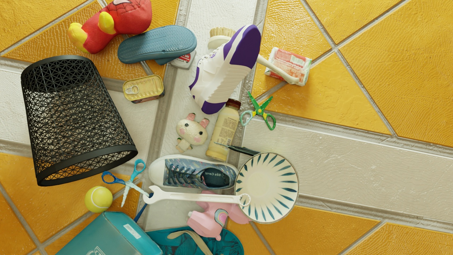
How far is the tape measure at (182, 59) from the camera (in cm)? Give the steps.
Edges: (169, 63), (196, 51)
Physical span parallel to the image plane ≈ 7.9 cm
Apparent span = √((196 − 169)² + (63 − 51)²) = 30 px
Focal length ≈ 320 px
Distance = focal length × physical span ÷ apparent span = 320 × 7.9 ÷ 30 = 84.3 cm
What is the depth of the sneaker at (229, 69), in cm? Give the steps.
Edges: (256, 26), (196, 103)
Physical span parallel to the image plane ≈ 24.6 cm
Apparent span = √((256 − 196)² + (103 − 26)²) = 98 px
Distance = focal length × physical span ÷ apparent span = 320 × 24.6 ÷ 98 = 80.3 cm
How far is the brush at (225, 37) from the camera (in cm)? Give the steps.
Edges: (209, 40), (299, 80)
Physical span parallel to the image plane ≈ 25.9 cm
Apparent span = √((299 − 209)² + (80 − 40)²) = 98 px
Distance = focal length × physical span ÷ apparent span = 320 × 25.9 ÷ 98 = 84.6 cm
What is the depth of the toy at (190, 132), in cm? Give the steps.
Edges: (190, 113), (190, 149)
Physical span parallel to the image plane ≈ 9.5 cm
Apparent span = 149 − 113 = 36 px
Distance = focal length × physical span ÷ apparent span = 320 × 9.5 ÷ 36 = 84.4 cm
